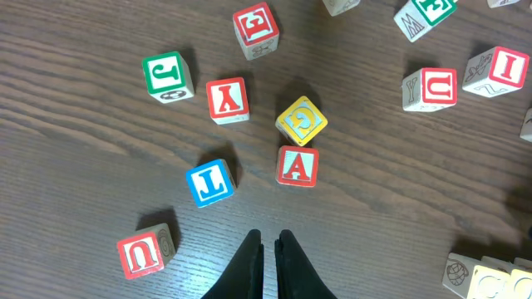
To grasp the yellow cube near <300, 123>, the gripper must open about three centimetres.
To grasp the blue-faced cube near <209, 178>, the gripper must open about three centimetres.
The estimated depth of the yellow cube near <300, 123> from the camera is twenty-one centimetres.
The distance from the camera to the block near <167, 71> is twenty-one centimetres.
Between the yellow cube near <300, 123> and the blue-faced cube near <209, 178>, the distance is eight centimetres.
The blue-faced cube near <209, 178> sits twenty-one centimetres from the camera.
